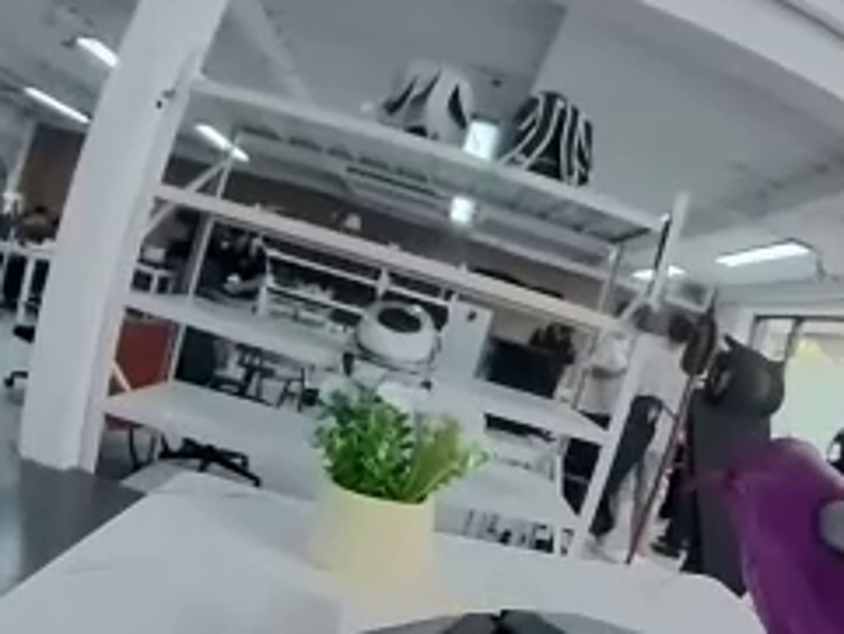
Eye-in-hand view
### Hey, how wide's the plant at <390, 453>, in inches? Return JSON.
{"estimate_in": 3.3}

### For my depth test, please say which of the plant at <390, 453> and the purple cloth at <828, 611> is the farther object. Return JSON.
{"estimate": "plant"}

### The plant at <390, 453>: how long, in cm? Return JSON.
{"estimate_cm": 13.8}

